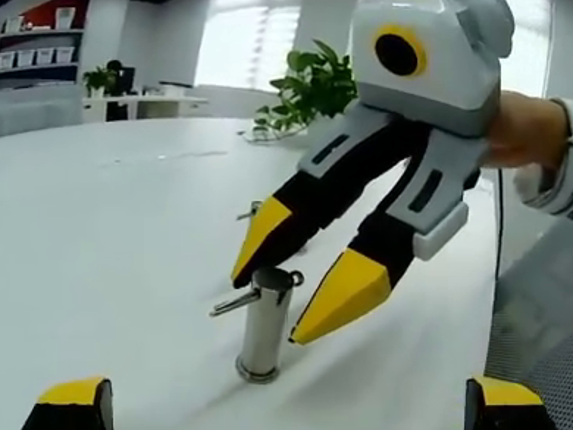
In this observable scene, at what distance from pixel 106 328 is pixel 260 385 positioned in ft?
0.336

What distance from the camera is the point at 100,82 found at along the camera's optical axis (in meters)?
2.606

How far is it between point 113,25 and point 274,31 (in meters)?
3.022

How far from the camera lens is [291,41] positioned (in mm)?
2957

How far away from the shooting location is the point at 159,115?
3.268 metres

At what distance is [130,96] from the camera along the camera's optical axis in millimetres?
2995

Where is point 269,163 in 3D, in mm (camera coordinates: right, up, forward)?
(-34, 107, 636)

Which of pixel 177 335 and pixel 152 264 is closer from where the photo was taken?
pixel 177 335

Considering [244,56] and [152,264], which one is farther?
[244,56]

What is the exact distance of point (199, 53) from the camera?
12.728 feet

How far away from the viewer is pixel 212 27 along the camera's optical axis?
3.649 m

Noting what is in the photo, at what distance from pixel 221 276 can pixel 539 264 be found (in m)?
0.355

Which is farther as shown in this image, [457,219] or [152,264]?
[152,264]

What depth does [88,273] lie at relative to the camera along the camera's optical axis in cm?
20.4

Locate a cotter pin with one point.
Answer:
[231,305]

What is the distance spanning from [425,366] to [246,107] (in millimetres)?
3605

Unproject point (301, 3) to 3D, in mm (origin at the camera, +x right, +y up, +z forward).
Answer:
(165, 2234, 2713)

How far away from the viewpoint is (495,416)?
6.4 centimetres
